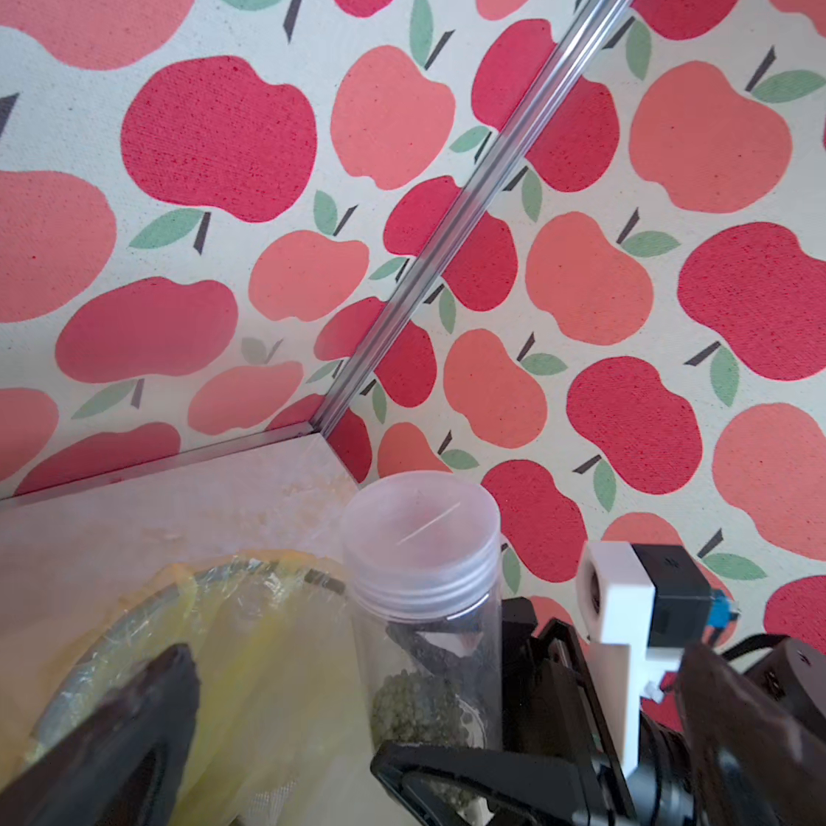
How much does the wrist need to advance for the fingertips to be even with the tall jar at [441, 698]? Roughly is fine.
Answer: 5 cm
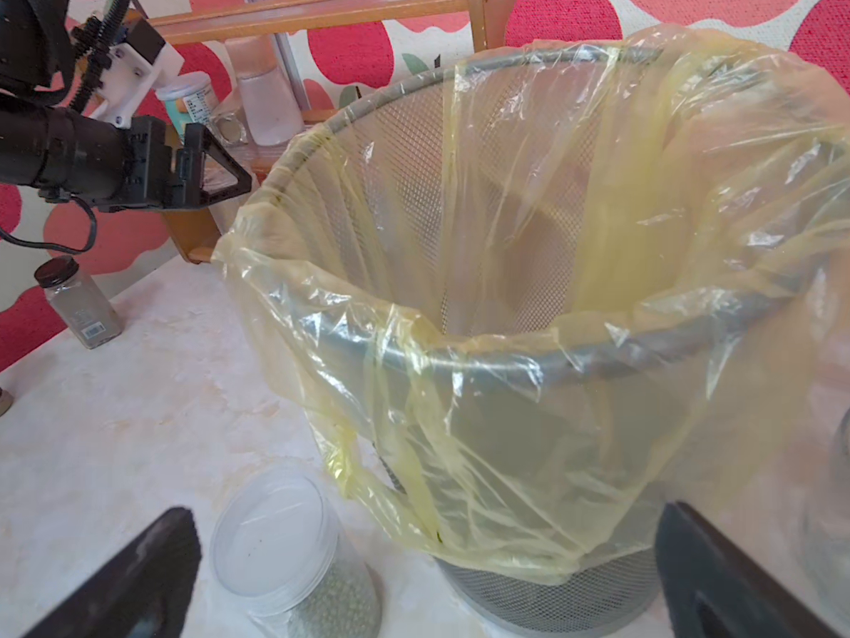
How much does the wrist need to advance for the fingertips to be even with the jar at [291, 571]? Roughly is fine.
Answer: 9 cm
